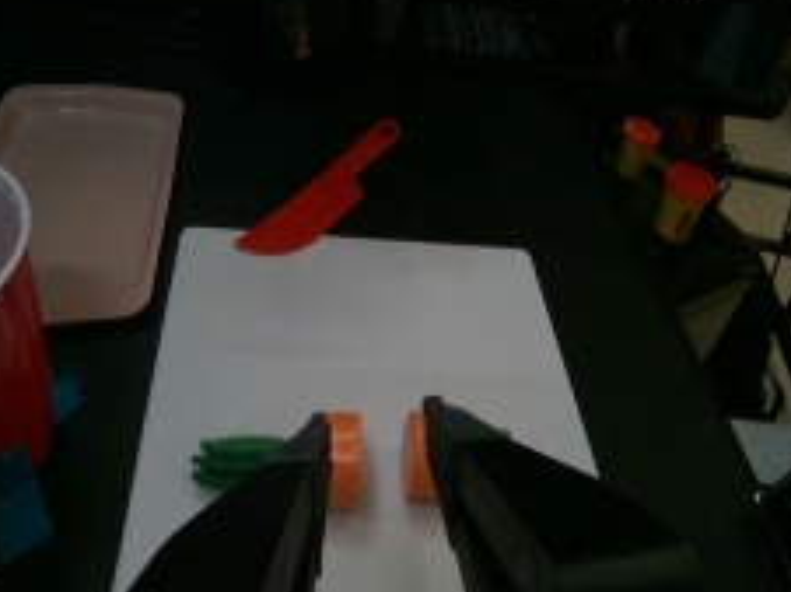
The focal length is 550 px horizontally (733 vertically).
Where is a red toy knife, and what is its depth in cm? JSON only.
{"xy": [334, 190], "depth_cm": 40.2}
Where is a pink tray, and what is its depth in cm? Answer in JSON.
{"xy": [96, 166], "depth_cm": 38.2}
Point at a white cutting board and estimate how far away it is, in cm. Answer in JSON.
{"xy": [250, 345], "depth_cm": 32.0}
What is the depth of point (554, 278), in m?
0.385
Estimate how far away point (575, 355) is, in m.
0.350
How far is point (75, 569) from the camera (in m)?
0.245
